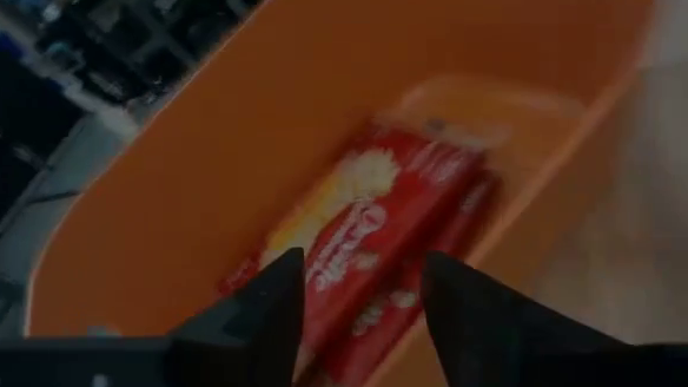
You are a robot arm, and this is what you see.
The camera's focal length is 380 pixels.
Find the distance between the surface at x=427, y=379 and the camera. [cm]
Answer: 13.0 centimetres.
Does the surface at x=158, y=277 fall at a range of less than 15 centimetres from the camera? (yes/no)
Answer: No.
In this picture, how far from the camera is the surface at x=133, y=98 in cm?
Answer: 335.7 centimetres.
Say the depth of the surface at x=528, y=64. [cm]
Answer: 21.7 centimetres.
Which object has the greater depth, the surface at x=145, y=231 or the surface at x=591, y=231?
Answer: The surface at x=145, y=231.
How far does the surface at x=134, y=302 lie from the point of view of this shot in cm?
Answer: 19.0 centimetres.
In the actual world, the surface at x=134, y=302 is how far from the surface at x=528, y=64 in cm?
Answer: 24.8 centimetres.
